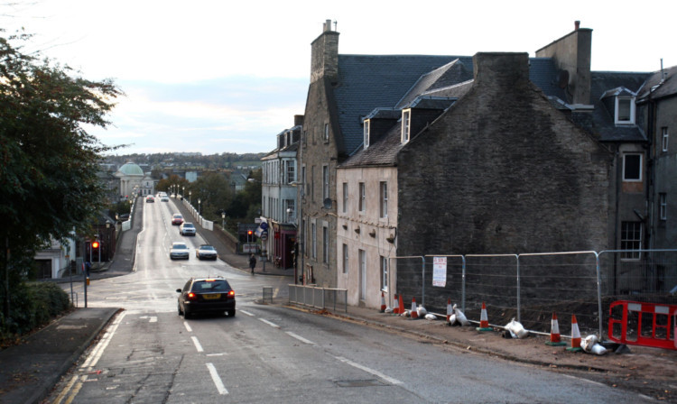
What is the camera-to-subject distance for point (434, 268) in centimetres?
1923

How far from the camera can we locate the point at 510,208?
2439cm

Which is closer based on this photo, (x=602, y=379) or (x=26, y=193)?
(x=602, y=379)

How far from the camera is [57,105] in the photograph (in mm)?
14148

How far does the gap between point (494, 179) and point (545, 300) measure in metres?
4.97

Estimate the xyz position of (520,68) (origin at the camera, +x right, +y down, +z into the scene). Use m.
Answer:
(7.06, -5.20, 24.28)

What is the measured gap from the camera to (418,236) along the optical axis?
23906 mm

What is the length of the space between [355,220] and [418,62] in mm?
11947

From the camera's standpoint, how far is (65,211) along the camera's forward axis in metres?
15.3

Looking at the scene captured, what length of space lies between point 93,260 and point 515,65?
161ft

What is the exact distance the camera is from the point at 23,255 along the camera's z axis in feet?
56.3

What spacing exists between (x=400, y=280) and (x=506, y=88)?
335 inches

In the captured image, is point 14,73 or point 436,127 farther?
point 436,127

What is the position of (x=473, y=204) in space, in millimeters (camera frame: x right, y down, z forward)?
(5223, 87, 24219)

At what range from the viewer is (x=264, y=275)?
174 feet

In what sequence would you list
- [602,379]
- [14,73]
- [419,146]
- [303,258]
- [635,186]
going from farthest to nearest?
1. [303,258]
2. [635,186]
3. [419,146]
4. [14,73]
5. [602,379]

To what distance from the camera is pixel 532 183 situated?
24516 millimetres

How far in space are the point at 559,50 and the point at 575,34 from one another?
175 centimetres

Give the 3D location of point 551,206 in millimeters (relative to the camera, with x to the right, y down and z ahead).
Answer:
(8401, 160, 24625)

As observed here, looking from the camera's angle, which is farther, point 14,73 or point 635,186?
point 635,186

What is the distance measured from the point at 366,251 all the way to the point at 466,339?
13718 millimetres

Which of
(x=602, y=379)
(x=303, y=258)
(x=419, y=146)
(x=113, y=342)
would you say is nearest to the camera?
(x=602, y=379)

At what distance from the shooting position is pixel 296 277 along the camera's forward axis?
44625 mm
